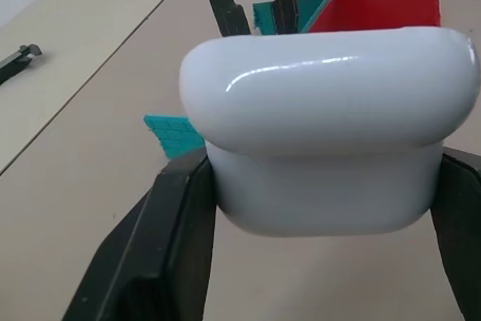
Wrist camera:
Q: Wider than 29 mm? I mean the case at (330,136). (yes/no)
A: yes
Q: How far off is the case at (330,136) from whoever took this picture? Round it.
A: 7 cm, roughly.
